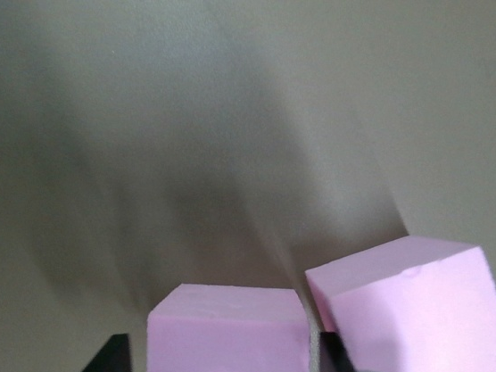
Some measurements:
Relative to the end effector, the pink block at 413,305 falls on the right.
The scene depth at the pink block at 413,305 is 12.6 cm.
For the arm to point straight at the pink block at 413,305, its up/down shift in the gripper's own frame is 3.1 cm up.
